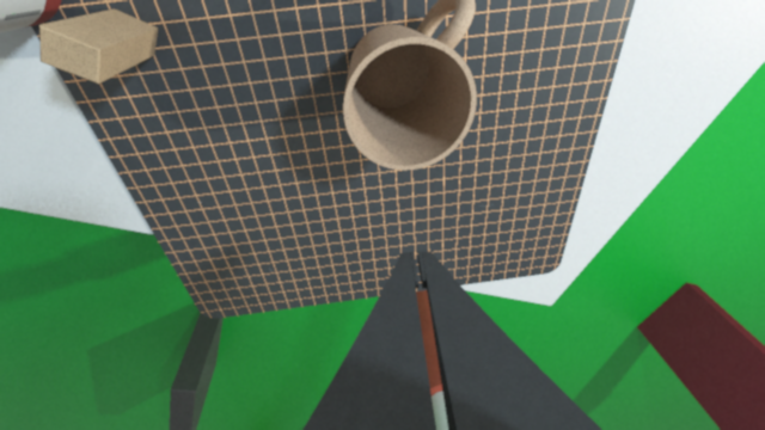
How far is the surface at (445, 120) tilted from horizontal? Approx. 86 deg
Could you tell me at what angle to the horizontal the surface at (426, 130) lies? Approx. 86 deg
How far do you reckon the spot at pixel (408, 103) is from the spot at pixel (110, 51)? Approx. 18 centimeters
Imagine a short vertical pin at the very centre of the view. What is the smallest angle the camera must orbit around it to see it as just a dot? Approx. 36 deg
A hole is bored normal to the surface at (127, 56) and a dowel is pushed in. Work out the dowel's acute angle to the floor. Approx. 0 deg
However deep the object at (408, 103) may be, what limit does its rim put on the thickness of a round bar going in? Approx. 7 centimeters
